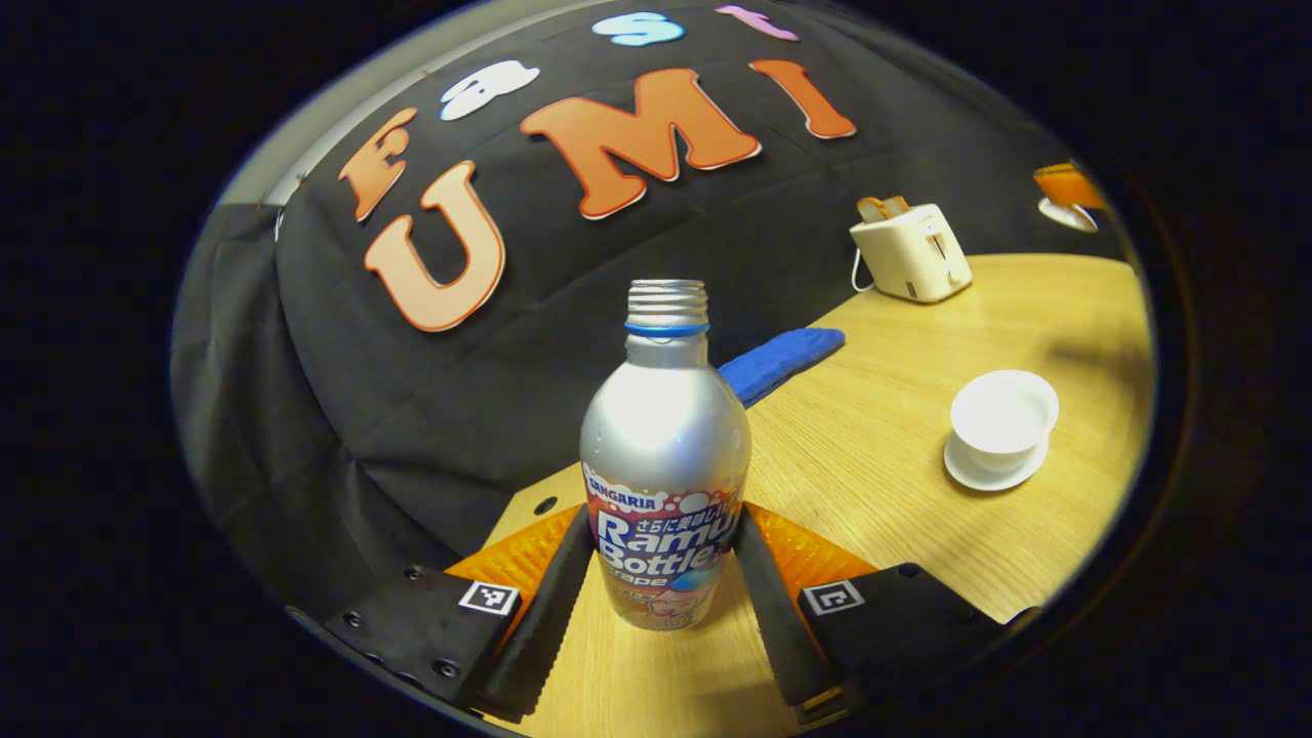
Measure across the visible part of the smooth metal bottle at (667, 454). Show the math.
Actual size: about 5.5 cm
Endpoints: (580, 454), (749, 454)
Size in the image = 749 - 580 = 169 px
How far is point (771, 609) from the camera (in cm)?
6.8
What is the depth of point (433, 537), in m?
0.533
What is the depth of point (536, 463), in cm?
57.6
